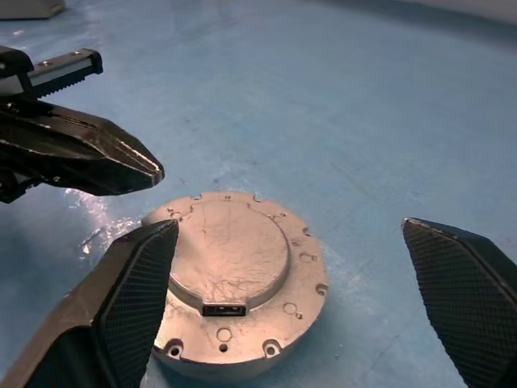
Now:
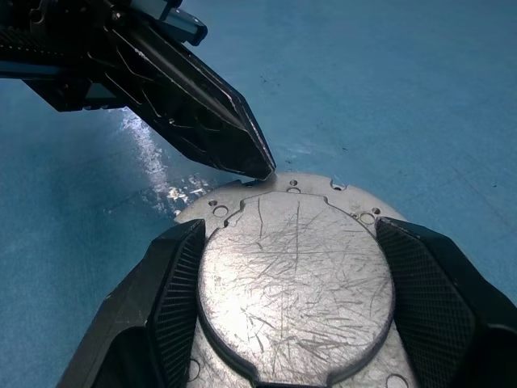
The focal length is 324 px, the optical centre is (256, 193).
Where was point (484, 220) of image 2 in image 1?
[352, 193]
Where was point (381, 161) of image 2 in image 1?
[281, 166]
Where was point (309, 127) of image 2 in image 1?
[226, 151]
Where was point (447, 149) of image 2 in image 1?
[326, 150]
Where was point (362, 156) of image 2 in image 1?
[267, 166]
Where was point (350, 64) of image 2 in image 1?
[251, 96]
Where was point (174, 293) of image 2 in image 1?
on the gripper
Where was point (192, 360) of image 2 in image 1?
[167, 307]
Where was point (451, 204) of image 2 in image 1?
[330, 187]
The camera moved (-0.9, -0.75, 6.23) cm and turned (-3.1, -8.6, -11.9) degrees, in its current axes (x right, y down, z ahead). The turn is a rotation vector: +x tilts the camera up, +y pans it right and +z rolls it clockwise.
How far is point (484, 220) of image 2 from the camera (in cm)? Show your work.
Match in image 1: (352, 193)
Lens distortion: small
Corrected for the turn = (352, 193) rotated by (3.1, 8.6, 11.9) degrees = (407, 201)
Shift in x = 407 - 484 = -77 px
Pixels from centre = 407 - 256 = 151 px
Depth = (focal length × move right - pixels from centre × move ahead) / shift = (324 × (-0.9) - 151 × 6.23) / (-77) = (-291.6 - 940.73) / (-77) = -1232.33 / (-77) = 16.0 cm
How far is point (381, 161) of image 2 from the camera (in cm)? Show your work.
Match in image 1: (281, 166)
Lens distortion: small
Corrected for the turn = (281, 166) rotated by (3.1, 8.6, 11.9) degrees = (338, 159)
Shift in x = 338 - 381 = -43 px
Pixels from centre = 338 - 256 = 82 px
Depth = (focal length × move right - pixels from centre × move ahead) / shift = (324 × (-0.9) - 82 × 6.23) / (-43) = (-291.6 - 510.86) / (-43) = -802.46 / (-43) = 18.7 cm
